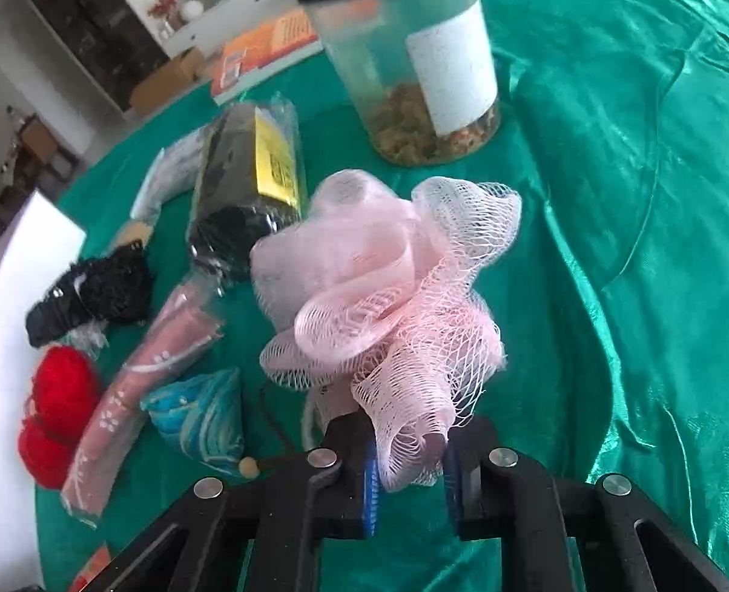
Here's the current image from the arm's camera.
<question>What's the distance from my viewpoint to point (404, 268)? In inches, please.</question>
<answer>Its depth is about 4.2 inches.</answer>
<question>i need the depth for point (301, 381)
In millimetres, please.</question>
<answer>Maybe 114 millimetres.</answer>
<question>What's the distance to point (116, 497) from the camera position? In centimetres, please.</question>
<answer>Close to 18.3 centimetres.</answer>
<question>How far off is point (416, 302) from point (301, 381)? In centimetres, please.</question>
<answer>Roughly 4.3 centimetres.</answer>
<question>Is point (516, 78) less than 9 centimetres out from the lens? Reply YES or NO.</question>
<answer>NO.</answer>
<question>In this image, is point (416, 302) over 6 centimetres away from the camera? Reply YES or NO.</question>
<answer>YES.</answer>
